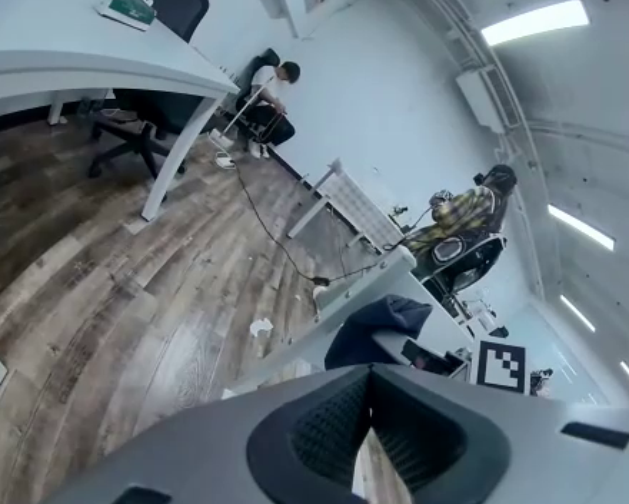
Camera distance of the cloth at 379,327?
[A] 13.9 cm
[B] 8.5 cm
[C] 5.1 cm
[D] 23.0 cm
D
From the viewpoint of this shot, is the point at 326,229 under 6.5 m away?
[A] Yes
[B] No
A
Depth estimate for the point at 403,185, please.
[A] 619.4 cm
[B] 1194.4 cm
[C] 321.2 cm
C
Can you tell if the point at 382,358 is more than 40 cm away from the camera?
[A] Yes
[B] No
B
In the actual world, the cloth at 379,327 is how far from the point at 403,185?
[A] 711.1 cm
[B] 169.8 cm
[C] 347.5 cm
C
